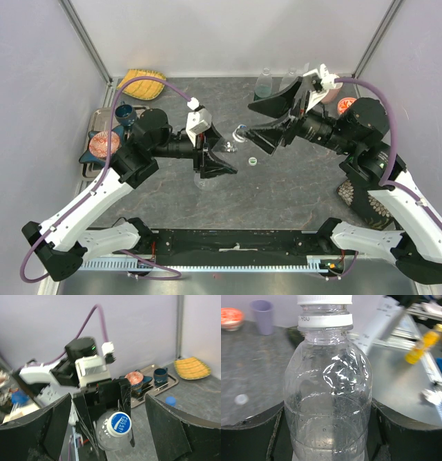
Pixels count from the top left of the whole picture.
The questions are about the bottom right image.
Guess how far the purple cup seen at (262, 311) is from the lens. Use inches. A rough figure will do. 22
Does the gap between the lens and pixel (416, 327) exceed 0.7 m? Yes
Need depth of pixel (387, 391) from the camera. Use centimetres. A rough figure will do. 63
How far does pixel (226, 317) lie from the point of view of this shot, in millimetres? 631
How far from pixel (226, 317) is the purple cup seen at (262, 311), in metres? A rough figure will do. 0.21
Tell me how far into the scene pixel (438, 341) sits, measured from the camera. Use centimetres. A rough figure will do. 263
